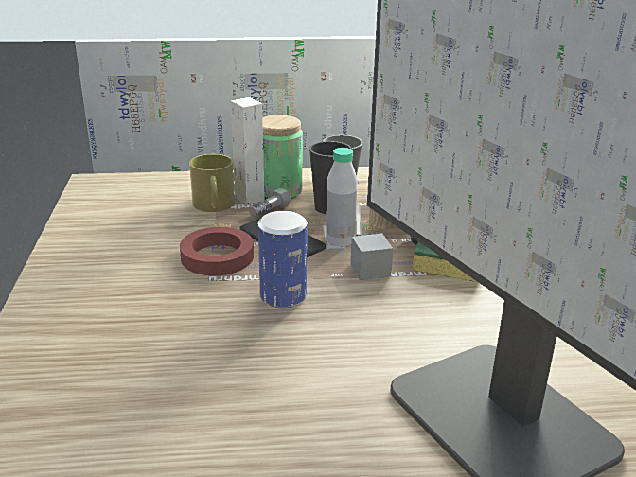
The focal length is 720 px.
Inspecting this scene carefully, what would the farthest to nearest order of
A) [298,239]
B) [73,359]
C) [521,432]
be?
[298,239], [73,359], [521,432]

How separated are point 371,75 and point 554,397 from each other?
970mm

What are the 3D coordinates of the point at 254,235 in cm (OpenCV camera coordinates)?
(-10.4, -0.5, 116.7)

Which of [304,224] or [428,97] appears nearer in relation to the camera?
[428,97]

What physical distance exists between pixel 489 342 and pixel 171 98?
0.965 m

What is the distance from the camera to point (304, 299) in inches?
39.64

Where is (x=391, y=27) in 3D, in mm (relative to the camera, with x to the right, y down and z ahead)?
(83, -237, 807)

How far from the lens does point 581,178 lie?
0.620 m

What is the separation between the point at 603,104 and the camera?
58.3 cm

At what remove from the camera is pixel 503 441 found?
29.91 inches

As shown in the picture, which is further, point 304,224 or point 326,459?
point 304,224

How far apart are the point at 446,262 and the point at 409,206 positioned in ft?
0.768

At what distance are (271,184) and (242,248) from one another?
8.83 inches

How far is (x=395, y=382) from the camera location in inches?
33.13

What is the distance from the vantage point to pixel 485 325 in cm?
96.6

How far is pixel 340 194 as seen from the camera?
3.647ft

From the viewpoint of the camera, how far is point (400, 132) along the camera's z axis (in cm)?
83.7
